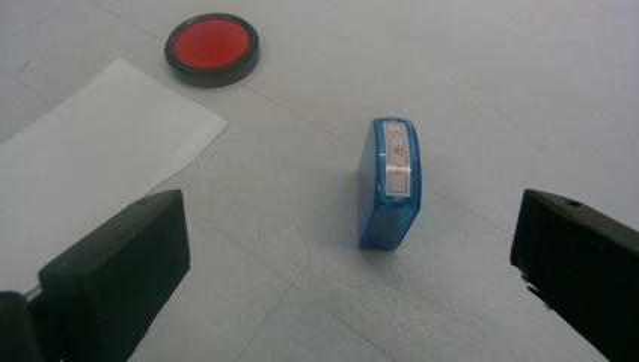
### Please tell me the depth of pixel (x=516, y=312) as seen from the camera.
6.4 inches

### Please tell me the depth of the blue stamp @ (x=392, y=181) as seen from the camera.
5.3 inches

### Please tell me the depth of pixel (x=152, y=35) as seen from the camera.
10.4 inches

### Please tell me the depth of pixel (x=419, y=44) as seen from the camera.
10.2 inches

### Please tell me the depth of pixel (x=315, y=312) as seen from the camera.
6.5 inches

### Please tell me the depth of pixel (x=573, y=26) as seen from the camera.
10.7 inches

